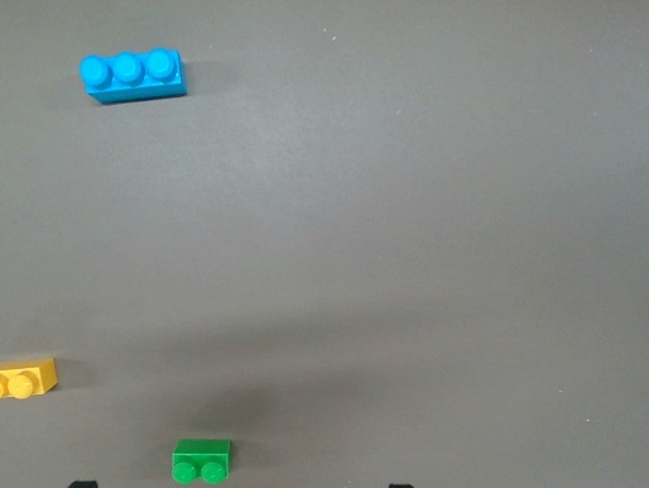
[request] With scissors working up from the picture's bottom, which of the block @ (128, 76) or the green two-stud brick @ (201, 458) do they reach first?
[reply] The green two-stud brick
[request] If a horizontal line sweeps up the photo from its bottom edge, which would it touch first, the green two-stud brick @ (201, 458) or the block @ (128, 76)?
[reply] The green two-stud brick
